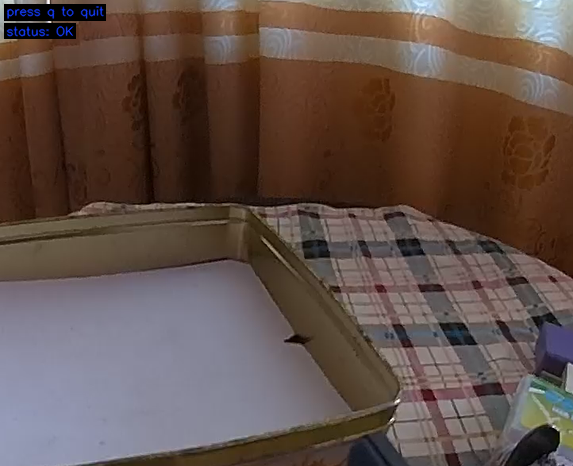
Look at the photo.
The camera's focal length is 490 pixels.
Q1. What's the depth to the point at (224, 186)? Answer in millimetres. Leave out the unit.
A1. 623

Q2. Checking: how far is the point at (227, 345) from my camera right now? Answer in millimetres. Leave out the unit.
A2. 257

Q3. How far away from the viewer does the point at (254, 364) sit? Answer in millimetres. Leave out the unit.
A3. 245

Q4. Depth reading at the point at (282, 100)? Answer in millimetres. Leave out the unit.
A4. 543

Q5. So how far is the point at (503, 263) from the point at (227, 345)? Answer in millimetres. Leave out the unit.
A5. 259

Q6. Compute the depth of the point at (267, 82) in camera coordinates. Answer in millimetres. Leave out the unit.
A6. 537

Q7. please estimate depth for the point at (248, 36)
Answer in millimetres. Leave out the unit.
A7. 543

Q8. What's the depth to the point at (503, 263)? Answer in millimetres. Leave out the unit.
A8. 387

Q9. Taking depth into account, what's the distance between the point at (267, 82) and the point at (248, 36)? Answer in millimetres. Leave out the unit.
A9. 64

